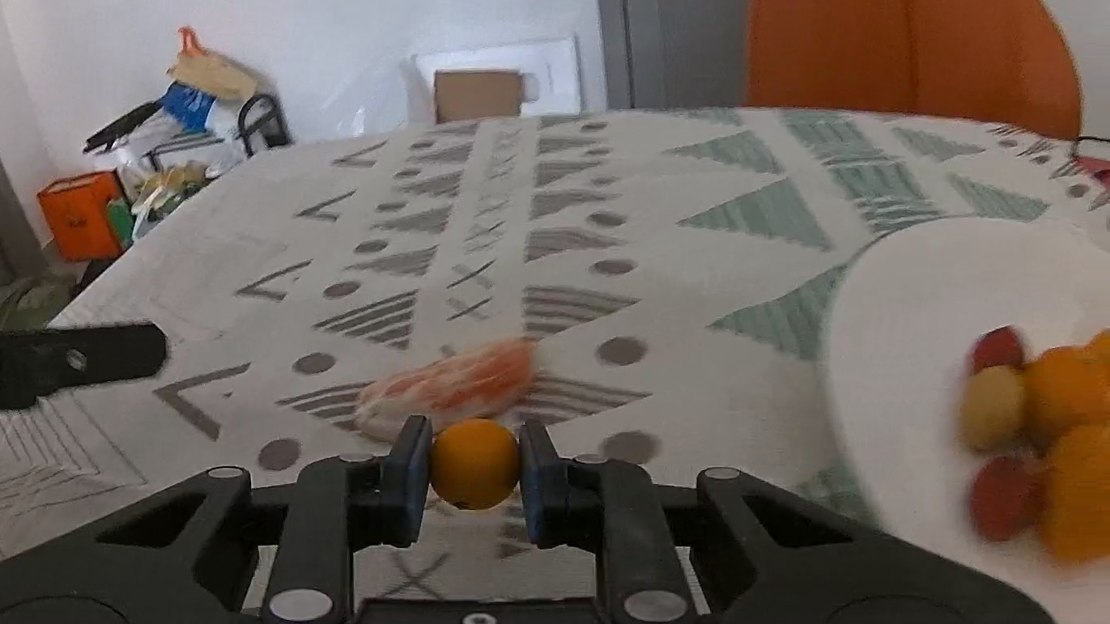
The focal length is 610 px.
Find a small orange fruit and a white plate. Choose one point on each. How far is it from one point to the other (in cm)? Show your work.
Small orange fruit: pixel (473, 463), depth ≈ 11.4 cm
White plate: pixel (900, 312), depth ≈ 18.0 cm
Gap in the image plane ≈ 15.5 cm
Depth gap = 18.0 - 11.4 = 6.6 cm
Straight-line distance = sqrt(gap in the image plane^2 + depth gap^2) = sqrt(15.5^2 + 6.6^2) = 16.8 cm
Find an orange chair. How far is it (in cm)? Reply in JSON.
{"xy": [908, 20], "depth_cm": 53.2}
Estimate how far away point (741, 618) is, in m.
0.051
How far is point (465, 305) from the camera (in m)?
0.261
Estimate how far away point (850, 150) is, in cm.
32.8
